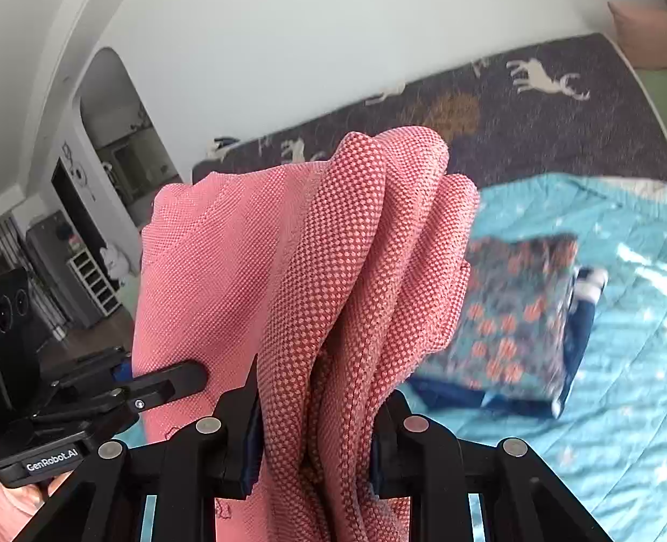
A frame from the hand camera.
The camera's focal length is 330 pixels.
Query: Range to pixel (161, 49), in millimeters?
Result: 1385
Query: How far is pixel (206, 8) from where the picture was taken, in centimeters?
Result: 116.7
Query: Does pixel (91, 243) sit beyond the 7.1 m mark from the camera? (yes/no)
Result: no
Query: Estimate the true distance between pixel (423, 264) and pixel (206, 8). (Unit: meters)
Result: 1.784
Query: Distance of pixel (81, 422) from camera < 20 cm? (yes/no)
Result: yes
